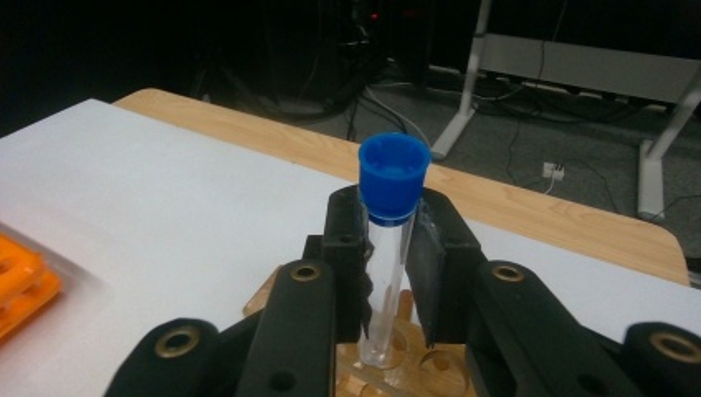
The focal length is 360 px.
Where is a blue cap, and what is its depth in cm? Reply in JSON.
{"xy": [395, 154], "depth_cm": 8.0}
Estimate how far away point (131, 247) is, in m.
0.340
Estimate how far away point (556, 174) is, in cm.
138.2
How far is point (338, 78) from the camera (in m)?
1.678
